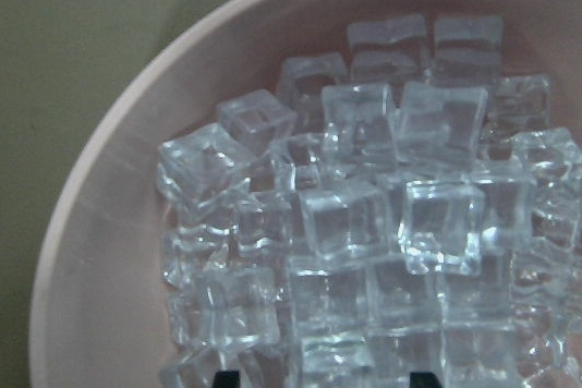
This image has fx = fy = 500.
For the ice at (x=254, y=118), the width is 2.1 cm.
